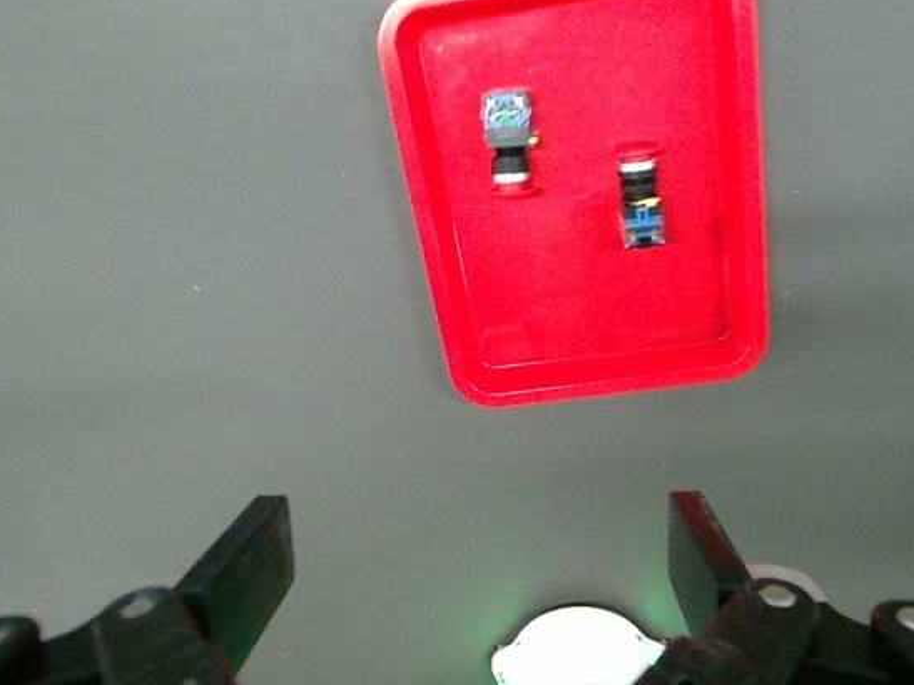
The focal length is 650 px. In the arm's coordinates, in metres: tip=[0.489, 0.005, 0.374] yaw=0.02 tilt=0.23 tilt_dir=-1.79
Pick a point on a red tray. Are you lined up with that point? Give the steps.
Red tray: pixel (627, 45)
Spot straight below the gripper: (536, 222)
Offset right in the picture ≈ 0.070 m
Offset up in the picture ≈ 0.133 m
Picture right, in the arm's axes = (cos(yaw), sin(yaw)) = (cos(0.02), sin(0.02)) = (1.000, 0.020)
Picture up, in the arm's axes = (-sin(yaw), cos(yaw)) = (-0.020, 1.000)
Move = offset right × picture right + offset up × picture up = 0.070 × (1.000, 0.020) + 0.133 × (-0.020, 1.000) = (0.067, 0.134) m
Target = tip + move = (0.489, 0.005) + (0.067, 0.134) = (0.556, 0.139) m
Length of the move = √(0.067² + 0.134²) = 0.150 m
Lined up (within 0.02 m)? 0.150 ≥ 0.02, so no
